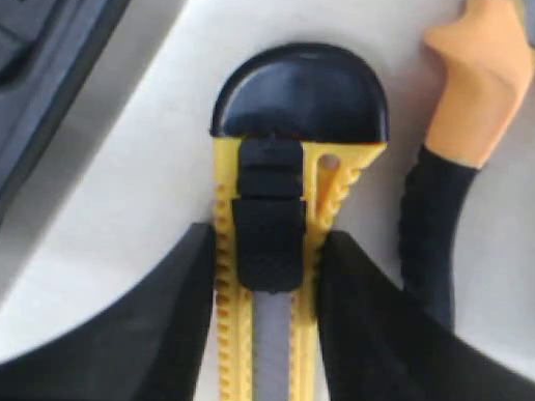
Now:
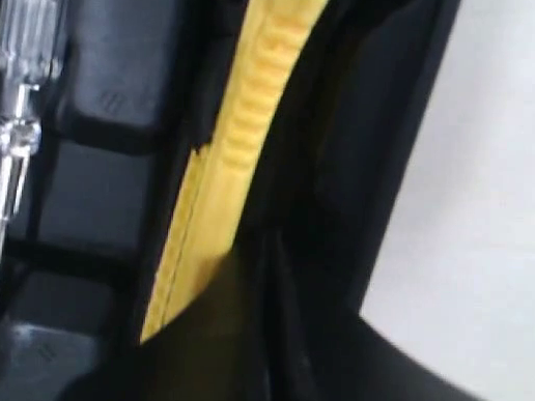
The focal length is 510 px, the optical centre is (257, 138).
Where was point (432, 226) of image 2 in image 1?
[84, 302]
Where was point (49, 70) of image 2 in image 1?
out of view
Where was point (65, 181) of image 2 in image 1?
out of view
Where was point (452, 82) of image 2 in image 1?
[132, 169]
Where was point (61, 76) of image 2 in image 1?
out of view
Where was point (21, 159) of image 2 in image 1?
out of view
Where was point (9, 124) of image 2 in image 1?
out of view
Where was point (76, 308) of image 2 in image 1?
out of view
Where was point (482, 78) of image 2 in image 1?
[164, 176]
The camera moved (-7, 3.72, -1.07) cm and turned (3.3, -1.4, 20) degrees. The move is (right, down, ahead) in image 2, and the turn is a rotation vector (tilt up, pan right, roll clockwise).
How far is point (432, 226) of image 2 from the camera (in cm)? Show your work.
Match in image 1: (84, 302)
Lens distortion: small
Without the rotation = (84, 302) rotated by (-3.3, 1.4, -20) degrees = (166, 382)
Disparity in x = 166 - 432 = -266 px
Pixels from centre = 166 - 257 = -91 px
Depth = (focal length · move right - pixels from centre · move ahead) / disparity = (510 · (-7) - (-91) · (-1.07)) / (-266) = (-3570 - 97.37) / (-266) = -3667.37 / (-266) = 13.8 cm
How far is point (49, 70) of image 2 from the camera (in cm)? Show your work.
Match in image 1: out of view, so can't triangulate
Estimated depth ≈ 10.5 cm
